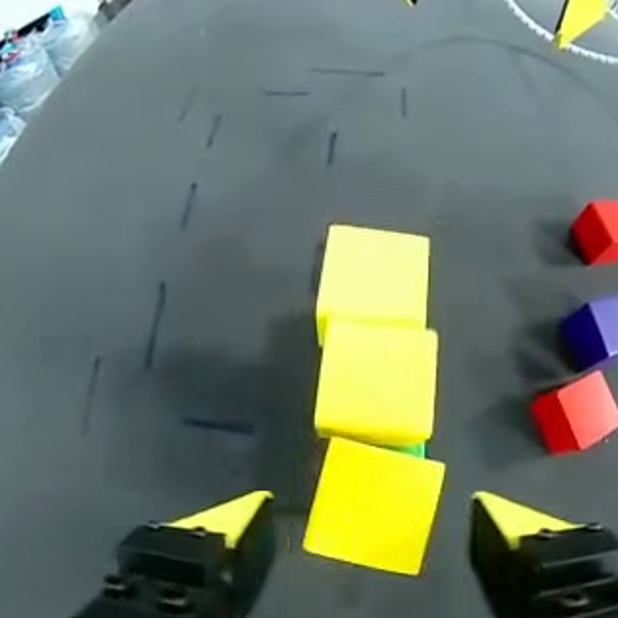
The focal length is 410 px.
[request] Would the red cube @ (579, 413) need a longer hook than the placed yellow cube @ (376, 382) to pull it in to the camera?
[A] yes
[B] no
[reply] A
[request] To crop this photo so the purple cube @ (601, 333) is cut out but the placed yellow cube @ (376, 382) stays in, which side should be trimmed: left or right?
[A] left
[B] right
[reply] B
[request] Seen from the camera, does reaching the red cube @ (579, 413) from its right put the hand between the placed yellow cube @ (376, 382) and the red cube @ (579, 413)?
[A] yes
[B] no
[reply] B
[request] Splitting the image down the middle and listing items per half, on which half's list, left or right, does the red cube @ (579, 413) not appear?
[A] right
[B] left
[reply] B
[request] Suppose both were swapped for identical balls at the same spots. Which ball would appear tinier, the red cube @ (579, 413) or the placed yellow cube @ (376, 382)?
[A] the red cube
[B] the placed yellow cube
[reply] A
